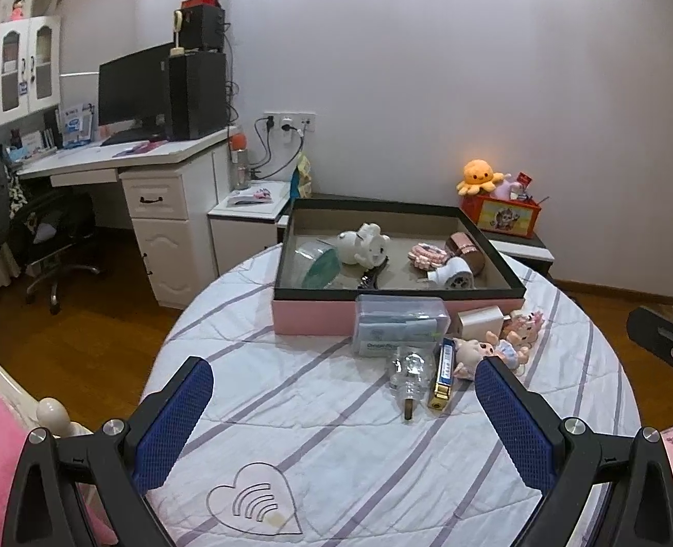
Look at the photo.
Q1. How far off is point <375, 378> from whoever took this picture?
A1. 28.5 centimetres

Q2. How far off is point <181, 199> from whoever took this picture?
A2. 102.1 centimetres

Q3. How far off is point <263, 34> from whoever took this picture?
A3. 109.7 centimetres

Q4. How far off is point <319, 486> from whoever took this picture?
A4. 19.4 centimetres

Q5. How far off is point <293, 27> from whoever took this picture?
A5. 107.0 centimetres

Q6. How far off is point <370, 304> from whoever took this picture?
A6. 28.8 centimetres

